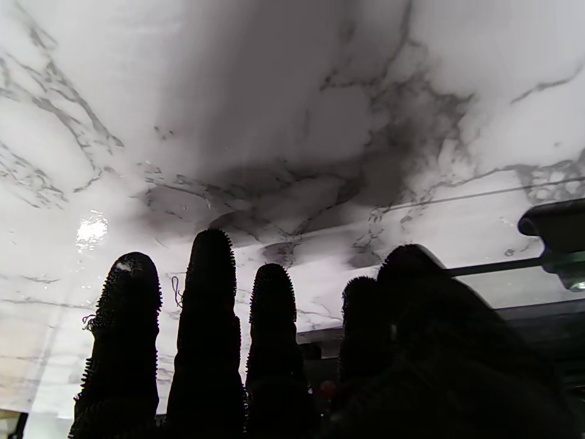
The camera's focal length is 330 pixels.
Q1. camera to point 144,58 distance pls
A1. 3.3 in

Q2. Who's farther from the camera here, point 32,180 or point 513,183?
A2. point 513,183

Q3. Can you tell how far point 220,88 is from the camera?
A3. 3.7 in

